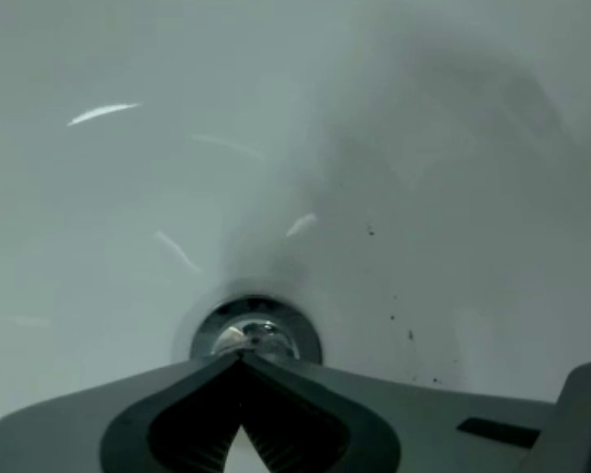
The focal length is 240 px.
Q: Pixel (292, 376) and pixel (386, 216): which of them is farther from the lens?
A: It's pixel (386, 216).
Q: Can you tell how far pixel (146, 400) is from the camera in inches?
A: 2.4 inches or so.
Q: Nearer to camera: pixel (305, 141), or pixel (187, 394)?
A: Pixel (187, 394) is closer to the camera.
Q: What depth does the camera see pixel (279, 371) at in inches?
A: Somewhere near 3.6 inches.
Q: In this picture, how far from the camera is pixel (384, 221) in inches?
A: Estimated at 9.0 inches.
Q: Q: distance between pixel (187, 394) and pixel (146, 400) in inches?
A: 0.6 inches or so.
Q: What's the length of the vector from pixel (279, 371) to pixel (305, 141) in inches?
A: Close to 7.5 inches.
